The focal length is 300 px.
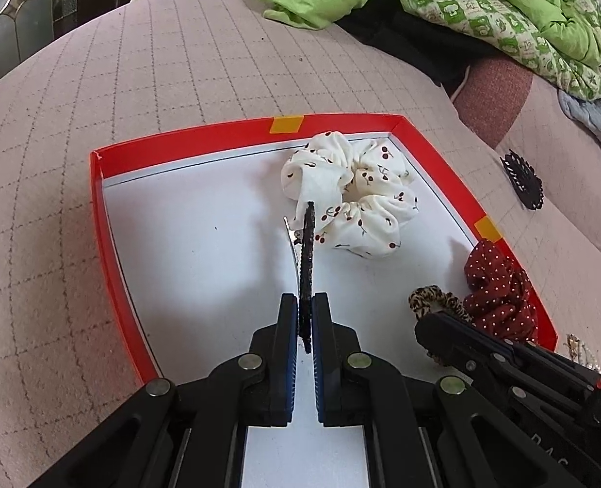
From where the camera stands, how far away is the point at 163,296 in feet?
0.415

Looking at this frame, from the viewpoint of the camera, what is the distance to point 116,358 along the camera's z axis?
0.108m

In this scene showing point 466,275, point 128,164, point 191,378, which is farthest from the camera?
point 466,275

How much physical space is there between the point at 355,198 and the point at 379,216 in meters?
0.018

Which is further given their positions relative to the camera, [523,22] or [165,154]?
[523,22]

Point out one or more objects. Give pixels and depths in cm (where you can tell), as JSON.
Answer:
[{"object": "dark red dotted scrunchie", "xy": [497, 289], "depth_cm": 17.1}, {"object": "red-rimmed tray", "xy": [191, 139], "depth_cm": 15.4}, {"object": "purple leaf-shaped hair clip", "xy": [306, 260], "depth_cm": 13.2}, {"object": "leopard-print hair tie", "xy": [434, 296]}, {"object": "gold chain", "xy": [579, 350]}, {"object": "white cherry-print scrunchie", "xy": [351, 202], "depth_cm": 16.5}]

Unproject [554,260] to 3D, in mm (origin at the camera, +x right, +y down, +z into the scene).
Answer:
(376, 33, 323)

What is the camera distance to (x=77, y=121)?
0.155m

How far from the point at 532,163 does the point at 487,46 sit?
24.9 cm

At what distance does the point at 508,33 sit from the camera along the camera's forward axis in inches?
12.09

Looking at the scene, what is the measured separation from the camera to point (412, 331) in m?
0.165

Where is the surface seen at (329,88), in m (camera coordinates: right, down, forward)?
(0.030, -0.163, 0.283)

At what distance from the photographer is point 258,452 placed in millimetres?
106

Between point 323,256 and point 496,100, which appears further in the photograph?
point 496,100

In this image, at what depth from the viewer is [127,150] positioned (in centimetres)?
13.2

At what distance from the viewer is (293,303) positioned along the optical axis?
0.368 feet

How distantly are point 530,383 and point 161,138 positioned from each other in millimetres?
210

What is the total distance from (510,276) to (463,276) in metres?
0.040
